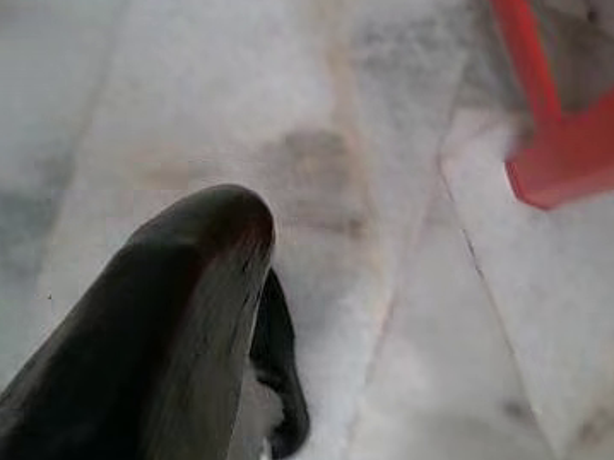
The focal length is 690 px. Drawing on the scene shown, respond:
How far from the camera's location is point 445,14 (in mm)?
625

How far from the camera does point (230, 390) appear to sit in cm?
8.7

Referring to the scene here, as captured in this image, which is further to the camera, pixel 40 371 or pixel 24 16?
pixel 24 16

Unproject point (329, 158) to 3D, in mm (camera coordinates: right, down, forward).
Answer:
(22, -66, 639)

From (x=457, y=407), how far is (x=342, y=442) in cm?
11.1

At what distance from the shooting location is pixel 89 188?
0.645 m

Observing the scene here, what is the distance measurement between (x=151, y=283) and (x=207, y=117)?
58.2 cm

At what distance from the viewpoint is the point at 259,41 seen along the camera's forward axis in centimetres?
63.5

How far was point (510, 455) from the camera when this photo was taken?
0.645m

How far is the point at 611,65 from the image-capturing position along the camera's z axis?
0.625 meters

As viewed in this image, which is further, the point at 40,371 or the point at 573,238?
the point at 573,238

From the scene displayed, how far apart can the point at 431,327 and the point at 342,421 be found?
0.120 meters

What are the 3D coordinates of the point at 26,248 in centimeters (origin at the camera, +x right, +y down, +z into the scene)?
(-24.8, 1.7, 65.0)

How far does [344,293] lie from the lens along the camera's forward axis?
2.117 feet

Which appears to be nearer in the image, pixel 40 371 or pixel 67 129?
pixel 40 371

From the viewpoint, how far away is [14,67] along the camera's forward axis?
0.639 m

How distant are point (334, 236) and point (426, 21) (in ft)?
0.708

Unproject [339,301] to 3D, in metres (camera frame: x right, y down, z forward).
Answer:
(0.032, 0.067, 0.646)

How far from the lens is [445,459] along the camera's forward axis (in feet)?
2.126

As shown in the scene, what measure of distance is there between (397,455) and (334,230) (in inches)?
8.63

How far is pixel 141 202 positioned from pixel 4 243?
4.92 inches
